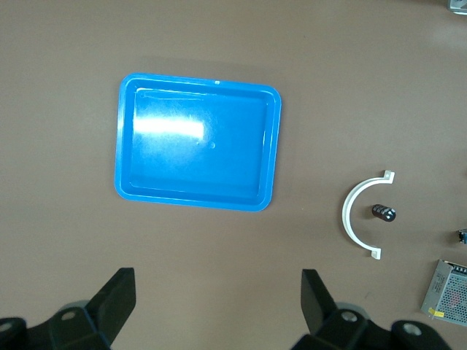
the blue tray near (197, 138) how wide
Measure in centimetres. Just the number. 33.1
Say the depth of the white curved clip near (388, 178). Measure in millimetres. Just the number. 607
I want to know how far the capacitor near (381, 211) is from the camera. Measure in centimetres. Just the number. 59.5
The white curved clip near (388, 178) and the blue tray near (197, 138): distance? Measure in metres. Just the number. 0.421
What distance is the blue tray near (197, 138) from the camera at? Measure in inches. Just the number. 24.1
